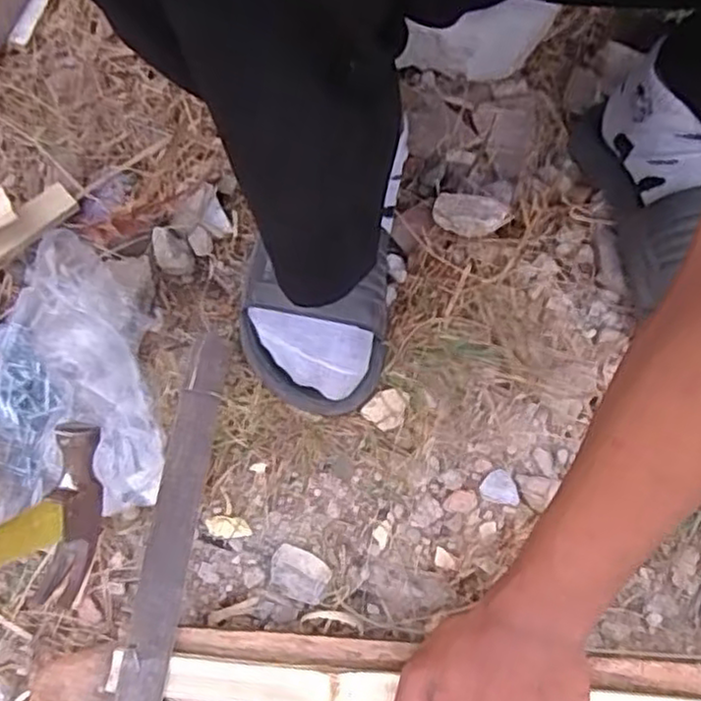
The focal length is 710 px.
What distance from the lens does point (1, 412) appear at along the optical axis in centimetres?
49.1

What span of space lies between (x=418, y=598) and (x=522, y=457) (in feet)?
0.408

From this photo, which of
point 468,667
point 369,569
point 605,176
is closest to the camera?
point 468,667

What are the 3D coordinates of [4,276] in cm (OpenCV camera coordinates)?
(-25.8, -5.0, 54.0)

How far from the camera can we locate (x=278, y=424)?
1.638 feet

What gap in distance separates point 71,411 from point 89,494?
0.113 meters

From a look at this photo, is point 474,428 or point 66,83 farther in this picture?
point 66,83

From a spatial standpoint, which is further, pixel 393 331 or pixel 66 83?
pixel 66 83

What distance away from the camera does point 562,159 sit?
2.042ft

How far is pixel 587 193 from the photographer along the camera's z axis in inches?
23.68

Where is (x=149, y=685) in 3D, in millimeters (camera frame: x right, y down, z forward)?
(-116, 195, 385)

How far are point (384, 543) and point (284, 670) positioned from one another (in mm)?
116

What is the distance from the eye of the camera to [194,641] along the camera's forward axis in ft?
1.331

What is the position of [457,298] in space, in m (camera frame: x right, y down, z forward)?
(0.080, -0.034, 0.542)

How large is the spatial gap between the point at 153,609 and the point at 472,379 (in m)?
0.273

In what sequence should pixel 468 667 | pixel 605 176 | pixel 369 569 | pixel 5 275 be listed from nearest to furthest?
pixel 468 667
pixel 369 569
pixel 5 275
pixel 605 176

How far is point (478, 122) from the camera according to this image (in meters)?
0.629

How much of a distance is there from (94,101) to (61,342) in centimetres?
25.4

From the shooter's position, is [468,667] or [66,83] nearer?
[468,667]

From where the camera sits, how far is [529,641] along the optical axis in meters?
0.350

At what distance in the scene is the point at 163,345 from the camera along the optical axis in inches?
20.99

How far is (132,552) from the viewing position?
474 millimetres

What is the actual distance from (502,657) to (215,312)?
1.074ft
